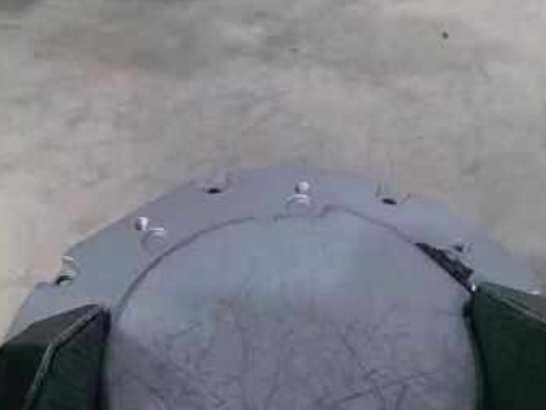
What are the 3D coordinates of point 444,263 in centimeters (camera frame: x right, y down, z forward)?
(2.9, 1.0, 11.0)

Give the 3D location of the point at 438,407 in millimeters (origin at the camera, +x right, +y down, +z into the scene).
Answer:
(23, 29, 90)

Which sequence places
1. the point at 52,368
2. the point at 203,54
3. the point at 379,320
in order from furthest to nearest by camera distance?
1. the point at 203,54
2. the point at 379,320
3. the point at 52,368

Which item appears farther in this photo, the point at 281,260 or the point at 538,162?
the point at 538,162

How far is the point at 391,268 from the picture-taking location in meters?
0.107

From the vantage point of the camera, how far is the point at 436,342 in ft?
0.319

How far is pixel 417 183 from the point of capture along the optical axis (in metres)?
0.153

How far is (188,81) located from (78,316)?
0.327ft

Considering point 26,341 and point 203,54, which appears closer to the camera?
point 26,341

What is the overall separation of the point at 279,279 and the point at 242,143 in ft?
0.215

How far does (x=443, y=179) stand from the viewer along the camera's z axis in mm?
153

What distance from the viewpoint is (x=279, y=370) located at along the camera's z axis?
93 mm

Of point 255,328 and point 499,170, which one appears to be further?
point 499,170

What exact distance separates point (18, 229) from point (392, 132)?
0.308 feet

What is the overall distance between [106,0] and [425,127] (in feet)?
0.359

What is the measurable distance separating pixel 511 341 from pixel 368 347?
2.0cm

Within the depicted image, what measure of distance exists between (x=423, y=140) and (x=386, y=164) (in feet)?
0.041

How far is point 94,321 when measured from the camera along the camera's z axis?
93mm

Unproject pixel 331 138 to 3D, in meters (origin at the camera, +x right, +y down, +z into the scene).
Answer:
(0.014, -0.016, 0.164)

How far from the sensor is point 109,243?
113 mm

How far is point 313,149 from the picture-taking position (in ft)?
0.529

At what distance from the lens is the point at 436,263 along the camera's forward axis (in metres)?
0.110

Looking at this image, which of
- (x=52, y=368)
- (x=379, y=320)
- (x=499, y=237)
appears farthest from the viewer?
(x=499, y=237)
